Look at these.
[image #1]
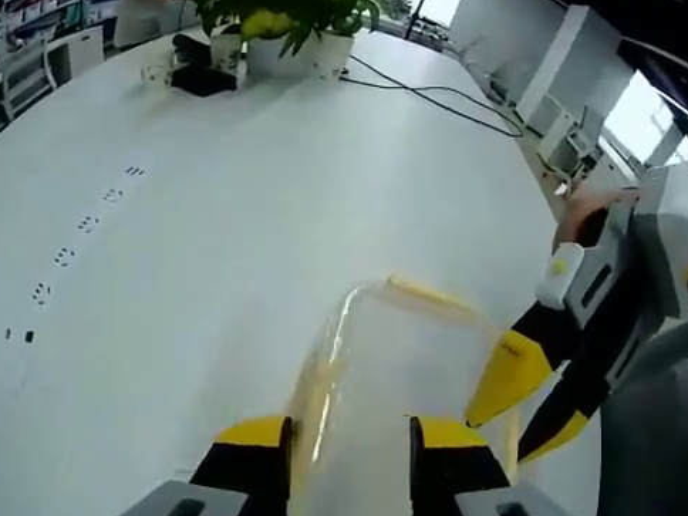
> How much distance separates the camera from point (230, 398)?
16.9 centimetres
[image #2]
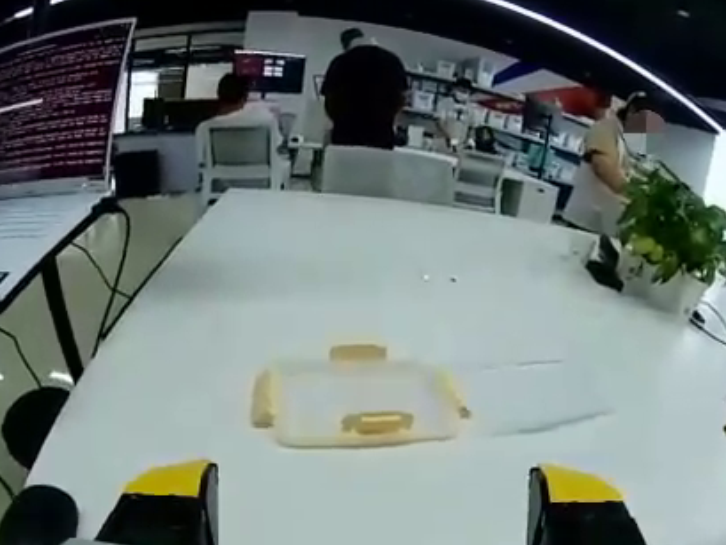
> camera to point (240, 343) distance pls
41.0 centimetres
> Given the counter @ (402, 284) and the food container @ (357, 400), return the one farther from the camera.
the counter
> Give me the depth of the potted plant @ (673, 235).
62.5 centimetres
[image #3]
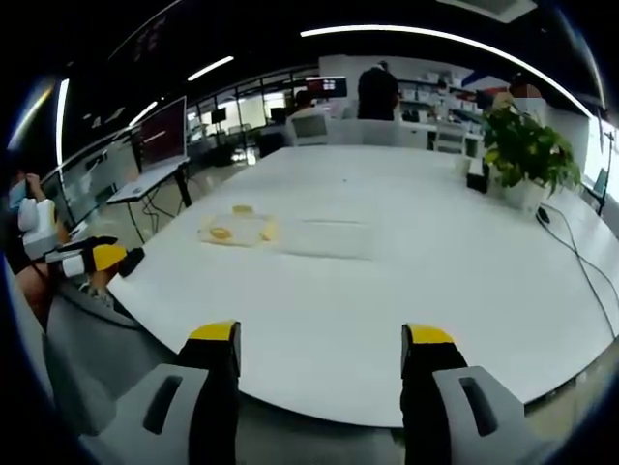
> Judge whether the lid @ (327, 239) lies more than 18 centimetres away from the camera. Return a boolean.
true
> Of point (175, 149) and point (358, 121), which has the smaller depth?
point (175, 149)
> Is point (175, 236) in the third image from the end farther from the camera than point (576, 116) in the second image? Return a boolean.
false
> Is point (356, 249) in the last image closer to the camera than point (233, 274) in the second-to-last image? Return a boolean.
true
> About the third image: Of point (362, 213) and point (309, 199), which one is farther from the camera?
point (309, 199)
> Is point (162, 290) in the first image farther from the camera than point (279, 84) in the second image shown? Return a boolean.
false
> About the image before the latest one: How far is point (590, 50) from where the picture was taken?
421.3 centimetres
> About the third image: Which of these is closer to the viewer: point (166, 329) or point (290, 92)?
point (166, 329)
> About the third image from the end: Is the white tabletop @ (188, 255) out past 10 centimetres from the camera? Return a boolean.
true
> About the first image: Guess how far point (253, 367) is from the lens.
18.6 centimetres
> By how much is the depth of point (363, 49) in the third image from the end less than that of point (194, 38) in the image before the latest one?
359.0 centimetres
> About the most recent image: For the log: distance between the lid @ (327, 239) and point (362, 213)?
11.7 centimetres
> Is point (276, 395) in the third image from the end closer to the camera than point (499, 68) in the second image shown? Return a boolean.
true
